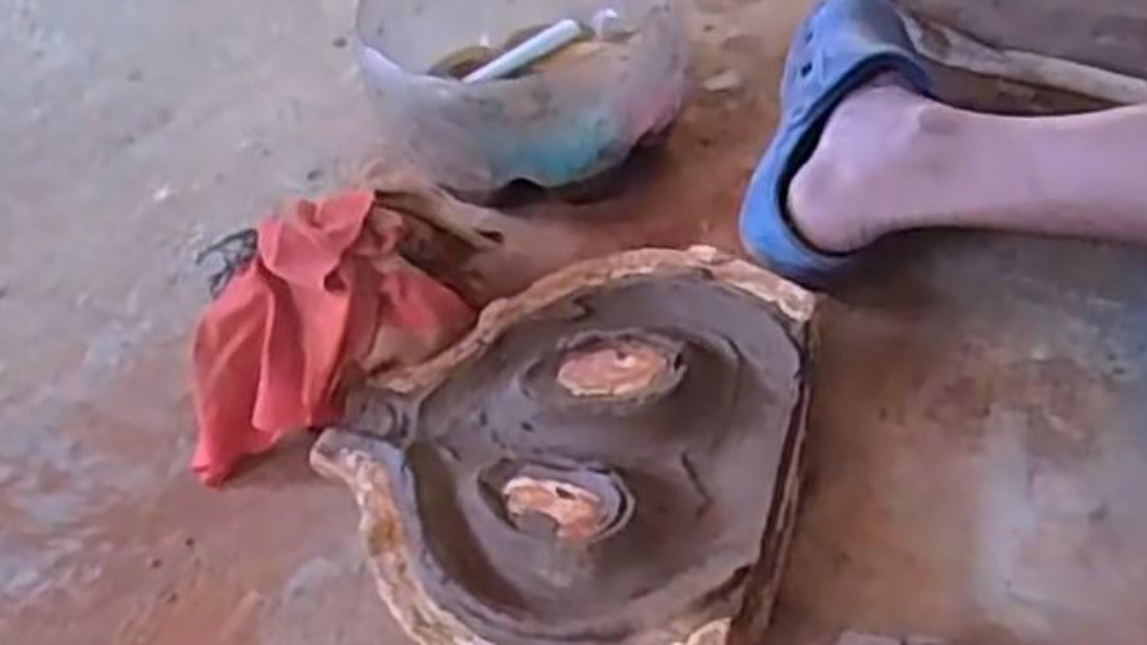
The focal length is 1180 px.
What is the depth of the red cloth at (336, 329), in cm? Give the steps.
Endpoints: (191, 467), (459, 293)
Actual span ≈ 18.8 cm
Apparent span = √((459 − 191)² + (467 − 293)²) = 320 px
Distance from the camera = focal length × actual span ÷ apparent span = 1180 × 18.8 ÷ 320 = 69.3 cm
